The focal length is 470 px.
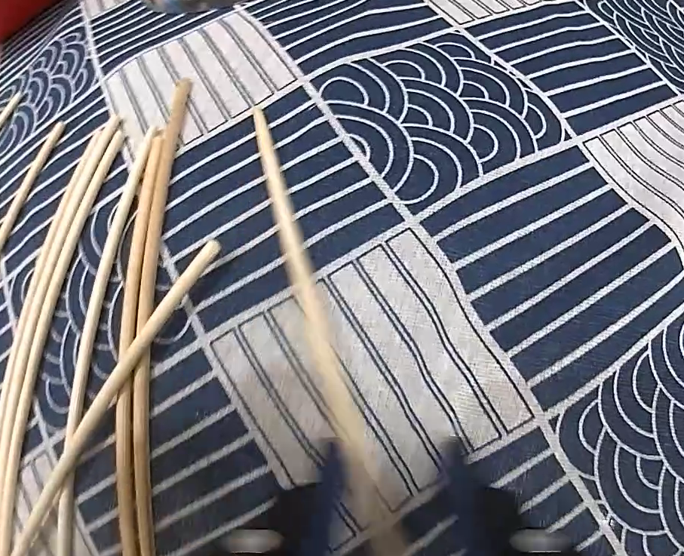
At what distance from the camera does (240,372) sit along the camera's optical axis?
0.14m

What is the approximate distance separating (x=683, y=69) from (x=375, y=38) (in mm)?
151

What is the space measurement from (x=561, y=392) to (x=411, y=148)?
9.5 cm

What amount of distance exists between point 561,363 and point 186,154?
5.98 inches

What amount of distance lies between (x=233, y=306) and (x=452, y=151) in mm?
91

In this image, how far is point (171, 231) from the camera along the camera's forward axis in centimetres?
15.8

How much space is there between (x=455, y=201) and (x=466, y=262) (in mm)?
22

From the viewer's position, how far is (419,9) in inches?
7.31

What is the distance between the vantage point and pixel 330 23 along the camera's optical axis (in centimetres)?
18.6

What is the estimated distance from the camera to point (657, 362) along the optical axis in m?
0.12

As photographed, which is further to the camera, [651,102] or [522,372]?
[651,102]

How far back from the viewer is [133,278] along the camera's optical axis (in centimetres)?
15.0

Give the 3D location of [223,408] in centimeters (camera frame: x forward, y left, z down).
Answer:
(13.4, 3.7, 3.9)

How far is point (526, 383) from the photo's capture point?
0.413 feet

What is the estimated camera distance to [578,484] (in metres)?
0.11

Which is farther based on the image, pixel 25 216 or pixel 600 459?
pixel 25 216

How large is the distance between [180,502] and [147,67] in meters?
0.19

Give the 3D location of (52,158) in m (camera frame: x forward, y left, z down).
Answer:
(0.182, 0.136, -0.060)

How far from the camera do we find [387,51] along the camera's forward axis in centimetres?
17.7

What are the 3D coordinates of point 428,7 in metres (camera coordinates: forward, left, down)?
(0.186, -0.036, -0.126)

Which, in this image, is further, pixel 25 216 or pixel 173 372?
pixel 25 216
